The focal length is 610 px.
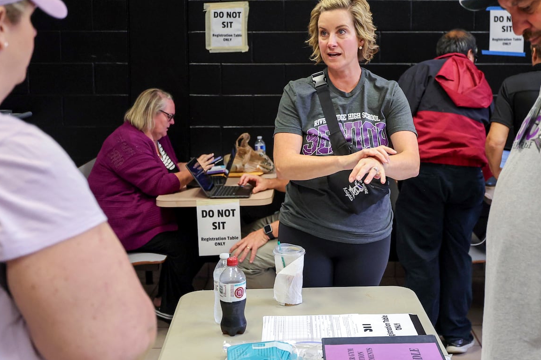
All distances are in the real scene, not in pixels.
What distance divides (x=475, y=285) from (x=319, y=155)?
9.31ft

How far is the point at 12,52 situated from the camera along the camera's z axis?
0.86m

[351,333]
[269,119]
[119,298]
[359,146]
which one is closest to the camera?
[119,298]

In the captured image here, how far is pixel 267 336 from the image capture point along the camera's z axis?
64.8 inches

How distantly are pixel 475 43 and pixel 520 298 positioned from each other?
2741 mm

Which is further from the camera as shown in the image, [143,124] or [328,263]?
[143,124]

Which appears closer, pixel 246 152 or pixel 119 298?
pixel 119 298

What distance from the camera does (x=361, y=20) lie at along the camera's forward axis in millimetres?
2282

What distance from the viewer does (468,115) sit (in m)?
3.34

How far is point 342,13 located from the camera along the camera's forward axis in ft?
7.40

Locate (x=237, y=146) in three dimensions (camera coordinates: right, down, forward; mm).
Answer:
(-230, -242, 4341)

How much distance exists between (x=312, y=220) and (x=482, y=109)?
1.69 metres

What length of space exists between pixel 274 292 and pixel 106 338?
44.1 inches

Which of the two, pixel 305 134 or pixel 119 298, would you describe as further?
pixel 305 134

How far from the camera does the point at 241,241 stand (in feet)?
9.89

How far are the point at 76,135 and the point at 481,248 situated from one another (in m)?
2.98

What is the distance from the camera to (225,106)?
4508 millimetres

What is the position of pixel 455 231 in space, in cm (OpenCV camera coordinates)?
(104, 29, 340)

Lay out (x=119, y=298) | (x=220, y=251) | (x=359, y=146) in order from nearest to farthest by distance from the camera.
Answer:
(x=119, y=298)
(x=359, y=146)
(x=220, y=251)

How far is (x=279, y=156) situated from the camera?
220 centimetres

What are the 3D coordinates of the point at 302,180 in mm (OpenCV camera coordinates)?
(115, 2, 2199)

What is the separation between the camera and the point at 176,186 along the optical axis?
3.69 m

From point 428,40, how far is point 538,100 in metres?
3.22
